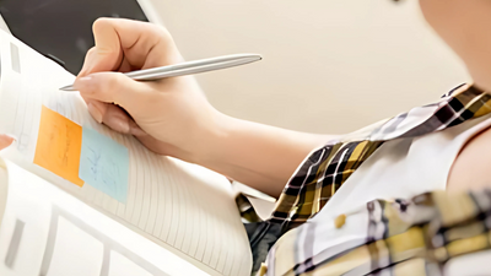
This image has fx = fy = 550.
Could you estimate how far the silver pen is from the camera?
Answer: 365 mm
Could you estimate how far the notebook page at (141,173) is from the camera?
Answer: 366 mm
Could you estimate how far the orange sticky note at (59,146) is from the camera?
Answer: 328 mm
